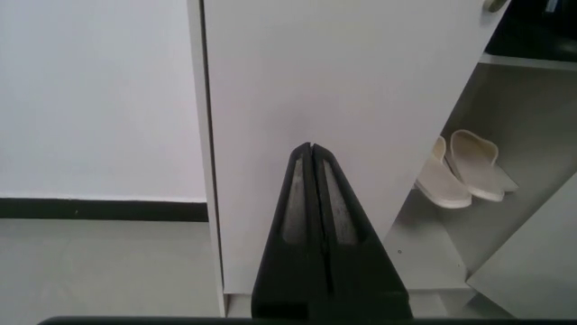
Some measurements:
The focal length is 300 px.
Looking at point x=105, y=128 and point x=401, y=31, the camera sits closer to point x=401, y=31.
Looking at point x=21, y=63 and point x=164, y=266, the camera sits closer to point x=21, y=63.
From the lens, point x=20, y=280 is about 61cm away.
